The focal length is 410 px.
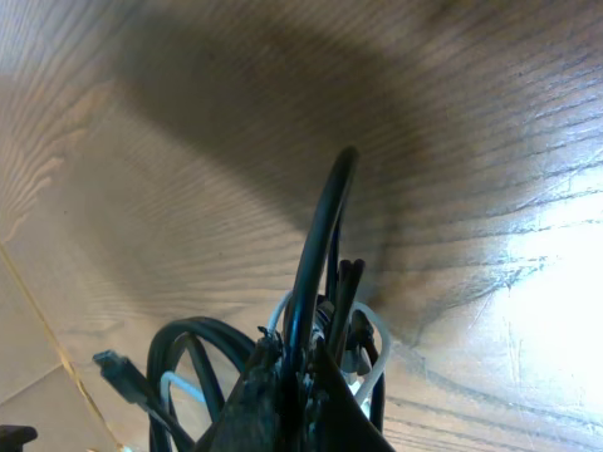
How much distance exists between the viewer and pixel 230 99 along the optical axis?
0.21 meters

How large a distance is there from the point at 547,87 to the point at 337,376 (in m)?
0.11

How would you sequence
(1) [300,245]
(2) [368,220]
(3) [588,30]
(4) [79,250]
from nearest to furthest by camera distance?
1. (3) [588,30]
2. (2) [368,220]
3. (1) [300,245]
4. (4) [79,250]

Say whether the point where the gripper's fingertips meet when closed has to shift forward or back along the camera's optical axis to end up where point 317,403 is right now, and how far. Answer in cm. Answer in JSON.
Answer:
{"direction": "back", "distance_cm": 2.6}

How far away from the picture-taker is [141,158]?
29.1 cm

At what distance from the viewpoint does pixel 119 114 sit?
285mm

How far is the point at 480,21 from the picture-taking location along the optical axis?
0.13 meters

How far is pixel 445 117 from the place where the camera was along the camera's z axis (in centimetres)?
14.9

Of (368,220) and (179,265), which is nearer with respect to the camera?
(368,220)

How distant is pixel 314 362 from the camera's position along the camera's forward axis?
0.08m

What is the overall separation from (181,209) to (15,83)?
251mm

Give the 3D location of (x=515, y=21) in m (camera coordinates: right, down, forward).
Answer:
(0.064, -0.061, 0.124)

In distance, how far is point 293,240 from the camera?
22.6 centimetres

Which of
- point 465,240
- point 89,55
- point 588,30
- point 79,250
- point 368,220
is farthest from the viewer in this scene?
point 79,250

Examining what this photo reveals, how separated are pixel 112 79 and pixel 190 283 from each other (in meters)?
0.16

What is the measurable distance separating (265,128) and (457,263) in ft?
0.36

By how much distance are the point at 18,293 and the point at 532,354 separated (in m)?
0.86

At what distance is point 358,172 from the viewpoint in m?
0.18

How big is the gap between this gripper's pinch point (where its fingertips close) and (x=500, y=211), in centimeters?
10.3

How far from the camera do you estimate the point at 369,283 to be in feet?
0.67

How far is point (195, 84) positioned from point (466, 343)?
0.19m

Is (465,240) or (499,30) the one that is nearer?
(499,30)

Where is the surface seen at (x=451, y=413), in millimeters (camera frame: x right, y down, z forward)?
(75, 94, 207)

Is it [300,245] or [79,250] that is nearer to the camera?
[300,245]

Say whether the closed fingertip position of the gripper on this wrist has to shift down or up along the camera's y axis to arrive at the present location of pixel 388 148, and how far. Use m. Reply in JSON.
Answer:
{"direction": "up", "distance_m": 0.066}

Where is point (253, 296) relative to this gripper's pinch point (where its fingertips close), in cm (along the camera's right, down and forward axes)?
(-2.8, 1.4, 18.0)

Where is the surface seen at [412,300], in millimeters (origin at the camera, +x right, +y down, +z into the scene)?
(52, 35, 192)
